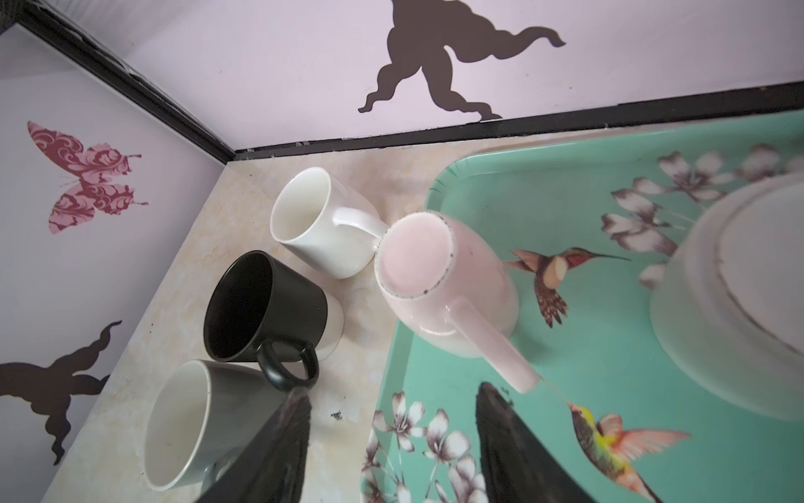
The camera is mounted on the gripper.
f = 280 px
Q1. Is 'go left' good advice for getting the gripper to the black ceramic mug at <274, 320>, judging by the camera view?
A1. Yes.

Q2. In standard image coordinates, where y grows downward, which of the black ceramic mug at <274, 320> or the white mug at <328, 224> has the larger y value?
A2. The black ceramic mug.

